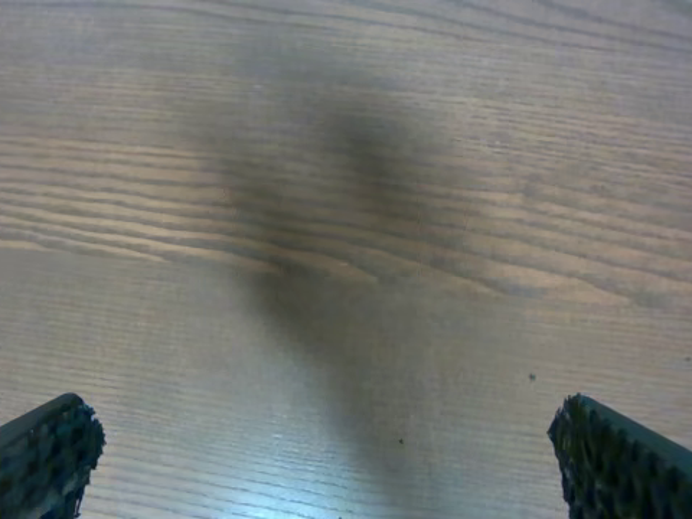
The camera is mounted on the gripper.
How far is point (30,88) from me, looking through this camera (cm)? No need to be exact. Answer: 33
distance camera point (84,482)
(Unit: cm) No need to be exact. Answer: 9
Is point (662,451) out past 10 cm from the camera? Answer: no
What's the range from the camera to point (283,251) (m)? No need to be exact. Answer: 0.30
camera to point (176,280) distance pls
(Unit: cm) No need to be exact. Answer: 29
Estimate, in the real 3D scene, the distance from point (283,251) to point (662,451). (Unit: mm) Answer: 245
